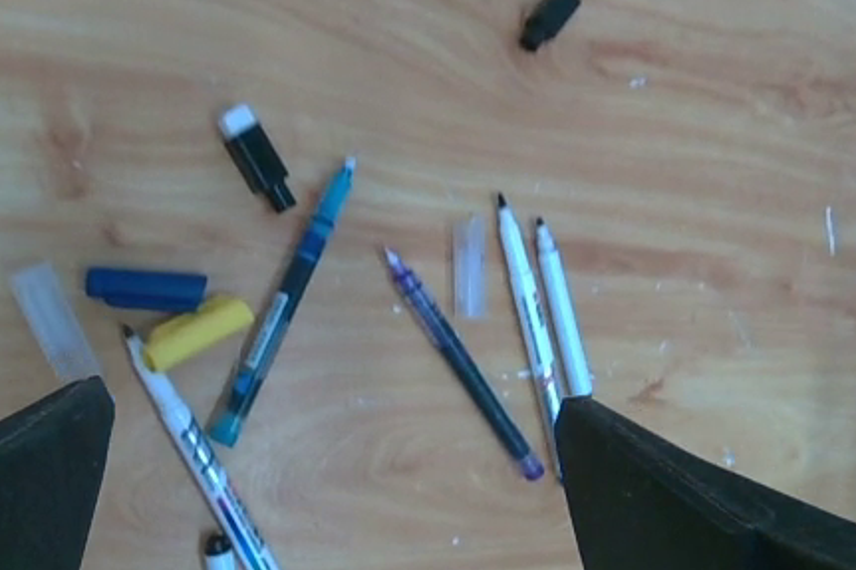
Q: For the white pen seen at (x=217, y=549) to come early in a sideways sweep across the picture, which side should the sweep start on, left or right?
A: left
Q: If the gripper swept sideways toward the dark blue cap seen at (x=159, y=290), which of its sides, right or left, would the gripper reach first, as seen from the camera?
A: right
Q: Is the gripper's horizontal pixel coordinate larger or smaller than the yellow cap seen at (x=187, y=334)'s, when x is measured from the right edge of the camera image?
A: smaller
